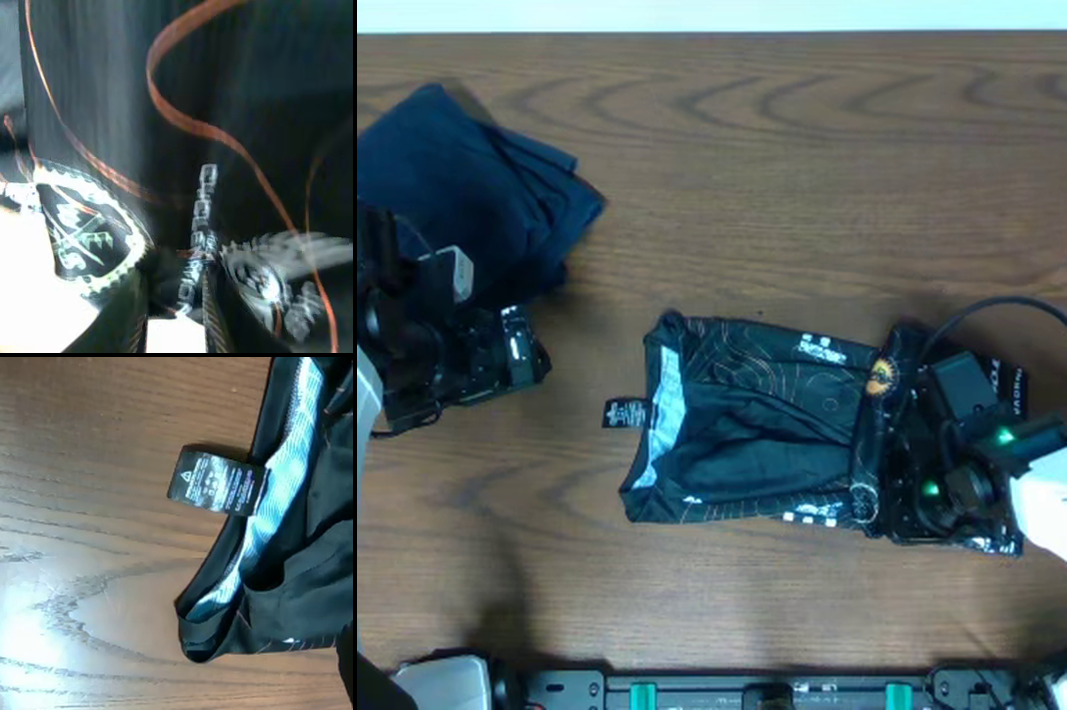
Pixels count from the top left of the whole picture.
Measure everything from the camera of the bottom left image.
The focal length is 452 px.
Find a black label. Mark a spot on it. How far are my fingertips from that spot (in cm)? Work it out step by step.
Where the fingertips would meet: at (121, 640), depth ≈ 9.5 cm
Black label: at (214, 480), depth ≈ 24.6 cm
Forward = object depth − fingertip depth = 24.6 − 9.5 = 15.1 cm
Right of the fingertips ≈ 5.0 cm
Down from the fingertips ≈ -3.4 cm
Straight-line distance = √(forward² + right² + down²) = √(15.1² + 5.0² + (-3.4)²) = 16.3 cm
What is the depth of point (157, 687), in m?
0.28
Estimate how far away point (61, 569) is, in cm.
23.9
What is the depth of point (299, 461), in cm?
25.7
